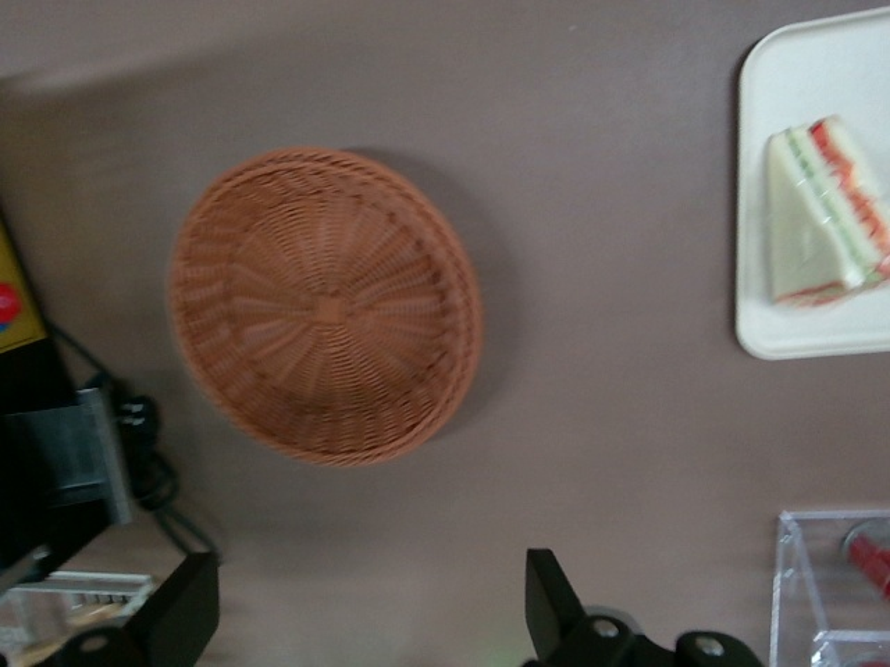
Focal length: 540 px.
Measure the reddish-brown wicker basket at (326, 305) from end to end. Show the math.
Real size ≈ 28.8 cm
Edge pixels: (208, 188), (443, 423)
Apparent size = √((443 - 208)² + (423 - 188)²) = 332 px
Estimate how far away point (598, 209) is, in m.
0.470
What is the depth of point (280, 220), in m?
0.500
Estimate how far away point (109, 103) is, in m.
0.508
